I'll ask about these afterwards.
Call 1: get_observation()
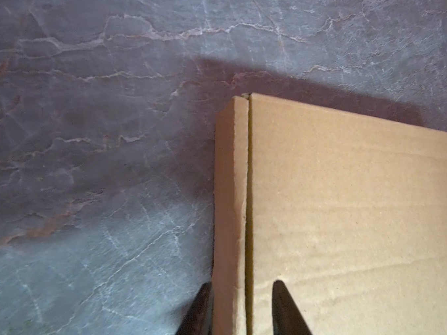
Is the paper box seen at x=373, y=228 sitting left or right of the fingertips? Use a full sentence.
From the hand's current position, the paper box seen at x=373, y=228 is to the right.
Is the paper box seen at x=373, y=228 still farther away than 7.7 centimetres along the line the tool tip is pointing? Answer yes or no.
no
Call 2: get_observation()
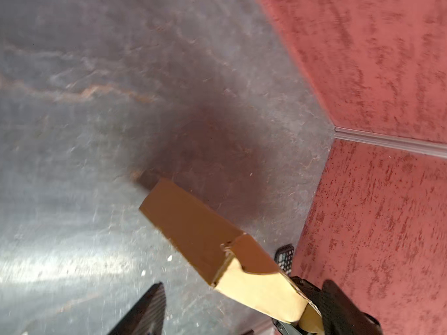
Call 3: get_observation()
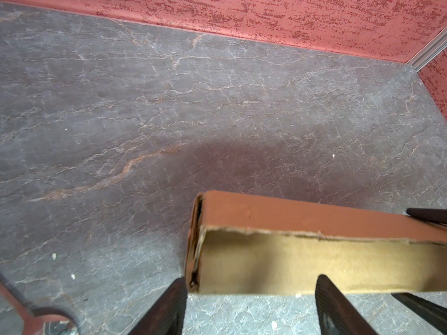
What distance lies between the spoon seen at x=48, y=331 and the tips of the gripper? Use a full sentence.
The spoon seen at x=48, y=331 lies roughly 23.0 centimetres from the fingertips.
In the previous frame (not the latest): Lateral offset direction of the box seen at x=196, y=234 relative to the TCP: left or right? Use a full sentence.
With the gripper as reference, the box seen at x=196, y=234 sits to the left.
